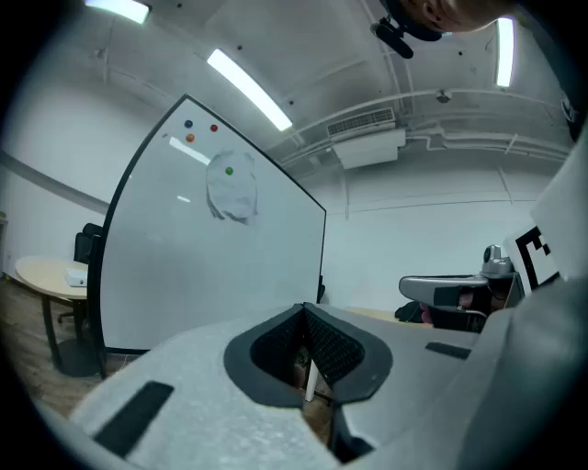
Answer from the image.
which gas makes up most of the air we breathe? nitrogen
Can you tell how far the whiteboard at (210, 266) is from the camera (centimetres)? approximately 45.3 cm
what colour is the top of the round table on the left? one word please beige
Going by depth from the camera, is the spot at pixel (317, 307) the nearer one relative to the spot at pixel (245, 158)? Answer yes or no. yes
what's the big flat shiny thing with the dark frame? a whiteboard
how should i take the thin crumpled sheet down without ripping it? hold the sheet gently and lift off the magnet pinning it before pulling it away.
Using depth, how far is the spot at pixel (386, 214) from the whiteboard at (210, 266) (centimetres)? approximately 213.1 cm
